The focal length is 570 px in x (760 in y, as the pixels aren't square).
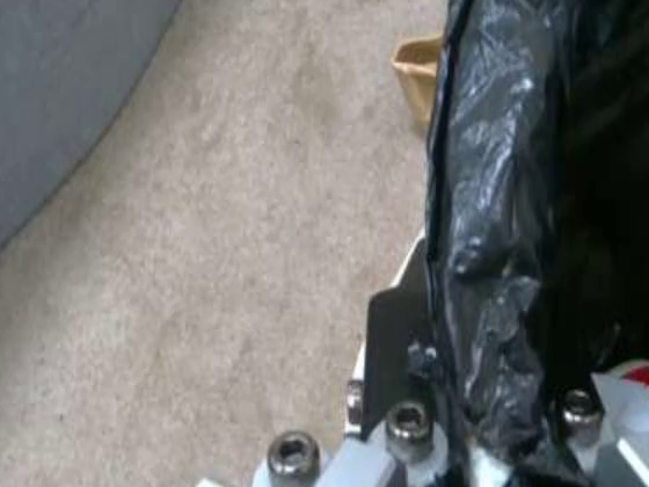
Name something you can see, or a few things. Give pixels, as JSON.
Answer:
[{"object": "black bag", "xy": [508, 215]}]

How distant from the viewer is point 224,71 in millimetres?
632

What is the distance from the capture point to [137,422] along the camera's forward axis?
461 millimetres

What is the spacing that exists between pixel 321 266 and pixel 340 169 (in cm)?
8.3

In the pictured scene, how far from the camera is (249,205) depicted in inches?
21.32

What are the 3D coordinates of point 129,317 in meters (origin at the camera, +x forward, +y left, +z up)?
(0.508, 0.168, -0.049)

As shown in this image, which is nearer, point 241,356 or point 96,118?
point 241,356

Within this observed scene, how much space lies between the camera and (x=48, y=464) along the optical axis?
0.458 meters

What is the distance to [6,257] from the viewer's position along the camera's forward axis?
0.562m

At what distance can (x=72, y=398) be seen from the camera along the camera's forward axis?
48.2 cm

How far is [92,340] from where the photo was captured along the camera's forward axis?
19.81 inches

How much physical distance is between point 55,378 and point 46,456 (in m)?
0.052

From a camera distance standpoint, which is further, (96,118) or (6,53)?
(96,118)

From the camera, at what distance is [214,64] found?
2.099ft

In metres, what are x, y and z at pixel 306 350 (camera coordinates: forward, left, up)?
(0.462, 0.013, -0.066)

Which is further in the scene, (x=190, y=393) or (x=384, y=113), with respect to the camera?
(x=384, y=113)

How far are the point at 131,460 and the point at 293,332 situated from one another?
146 mm
